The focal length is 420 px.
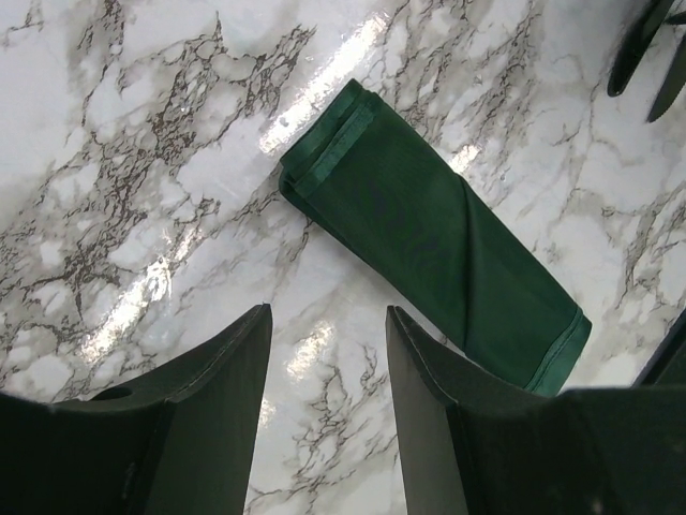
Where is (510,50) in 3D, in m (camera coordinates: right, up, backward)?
(0.118, 0.151, -0.298)

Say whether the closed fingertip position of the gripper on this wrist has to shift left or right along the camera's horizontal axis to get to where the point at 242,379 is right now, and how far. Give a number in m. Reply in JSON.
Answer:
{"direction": "left", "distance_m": 0.020}

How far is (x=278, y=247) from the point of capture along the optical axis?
26.5 cm

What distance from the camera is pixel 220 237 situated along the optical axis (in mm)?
255

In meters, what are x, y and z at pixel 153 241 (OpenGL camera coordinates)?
(-0.113, 0.012, -0.245)

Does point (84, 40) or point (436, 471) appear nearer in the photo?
point (436, 471)

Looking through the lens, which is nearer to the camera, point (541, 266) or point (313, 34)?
point (313, 34)

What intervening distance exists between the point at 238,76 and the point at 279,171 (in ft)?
0.197

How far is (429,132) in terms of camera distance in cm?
28.6

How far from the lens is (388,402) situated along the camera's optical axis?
29.4cm

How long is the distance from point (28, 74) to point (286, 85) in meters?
0.138

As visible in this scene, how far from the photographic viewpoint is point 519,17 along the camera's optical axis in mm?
298

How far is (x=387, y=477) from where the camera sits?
0.299 metres

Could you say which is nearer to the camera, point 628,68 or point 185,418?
point 185,418

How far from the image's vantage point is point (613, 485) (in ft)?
0.097

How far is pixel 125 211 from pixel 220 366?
0.187 m

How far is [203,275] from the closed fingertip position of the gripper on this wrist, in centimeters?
13.2

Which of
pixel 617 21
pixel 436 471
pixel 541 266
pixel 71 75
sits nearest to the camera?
pixel 436 471

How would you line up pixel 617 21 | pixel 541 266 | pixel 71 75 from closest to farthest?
pixel 71 75 < pixel 541 266 < pixel 617 21

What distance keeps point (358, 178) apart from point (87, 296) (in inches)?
6.68

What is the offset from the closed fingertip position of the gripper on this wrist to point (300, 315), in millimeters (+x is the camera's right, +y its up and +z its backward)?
(-23, -16, -123)

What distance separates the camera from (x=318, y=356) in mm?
278

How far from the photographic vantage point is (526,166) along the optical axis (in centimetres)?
30.9

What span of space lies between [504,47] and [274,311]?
24.4 cm

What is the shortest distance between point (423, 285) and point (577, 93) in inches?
7.71

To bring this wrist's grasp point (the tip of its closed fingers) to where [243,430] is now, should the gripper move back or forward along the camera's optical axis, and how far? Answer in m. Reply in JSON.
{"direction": "back", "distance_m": 0.041}

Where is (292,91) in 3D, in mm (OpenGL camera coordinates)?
(-33, 106, -259)
